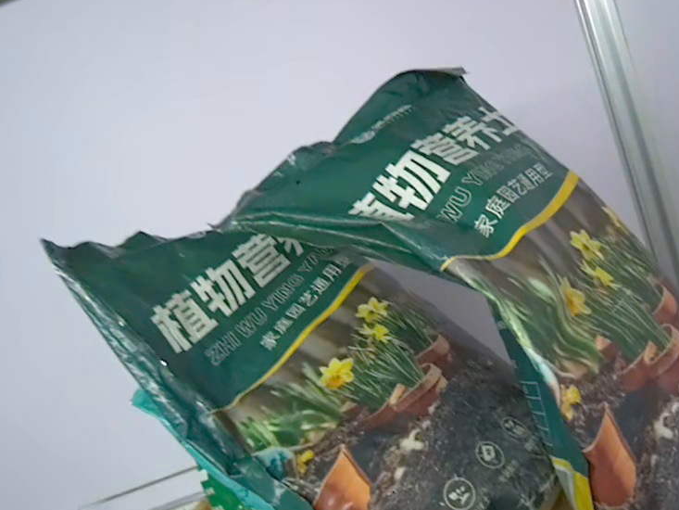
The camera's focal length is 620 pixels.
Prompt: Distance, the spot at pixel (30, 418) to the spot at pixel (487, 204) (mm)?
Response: 635

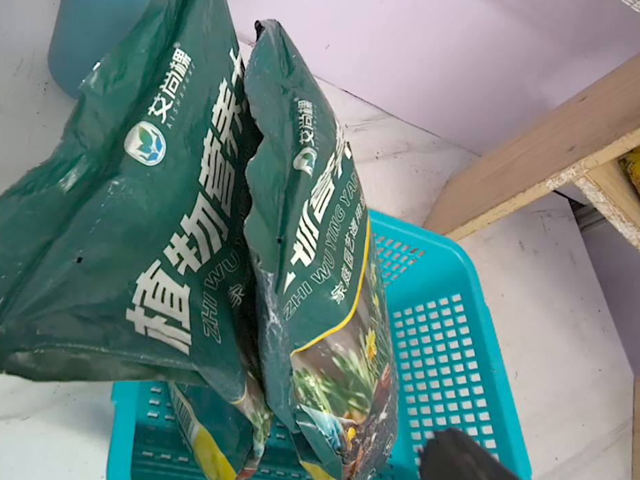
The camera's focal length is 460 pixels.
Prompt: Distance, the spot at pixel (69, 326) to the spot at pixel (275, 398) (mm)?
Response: 119

